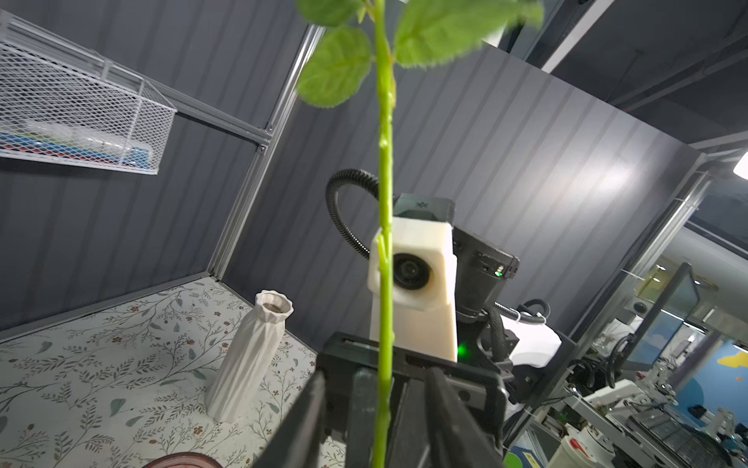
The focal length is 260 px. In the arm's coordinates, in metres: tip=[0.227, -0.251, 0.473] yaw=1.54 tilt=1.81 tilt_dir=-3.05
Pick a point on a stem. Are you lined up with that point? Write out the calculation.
Stem: pixel (385, 366)
Going straight down, the gripper lands: below the picture
Error right in the picture: about 0.004 m
Error up in the picture: about 0.005 m
Picture right, in the arm's axes = (cos(yaw), sin(yaw)) = (cos(1.54), sin(1.54)) = (0.031, 1.000)
Picture up, in the arm's axes = (-sin(yaw), cos(yaw)) = (-1.000, 0.031)
Move = error right * picture right + error up * picture up = 0.004 * (0.031, 1.000) + 0.005 * (-1.000, 0.031) = (-0.005, 0.004) m
New position = tip + move = (0.227, -0.251) + (-0.005, 0.004) = (0.222, -0.247) m
Length of the move = sqrt((-0.005)^2 + 0.004^2) = 0.006 m
Lined up (within 0.02 m)? 0.006 < 0.02, so yes
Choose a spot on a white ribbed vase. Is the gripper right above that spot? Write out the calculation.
White ribbed vase: pixel (255, 342)
Going straight down, the gripper lands: below the picture
Error right in the picture: about -0.095 m
Error up in the picture: about 0.340 m
Picture right, in the arm's axes = (cos(yaw), sin(yaw)) = (cos(1.54), sin(1.54)) = (0.031, 1.000)
Picture up, in the arm's axes = (-sin(yaw), cos(yaw)) = (-1.000, 0.031)
Move = error right * picture right + error up * picture up = -0.095 * (0.031, 1.000) + 0.340 * (-1.000, 0.031) = (-0.343, -0.084) m
New position = tip + move = (0.227, -0.251) + (-0.343, -0.084) = (-0.116, -0.335) m
Length of the move = sqrt((-0.343)^2 + (-0.084)^2) = 0.353 m
Lined up (within 0.02 m)? 0.353 >= 0.02, so no
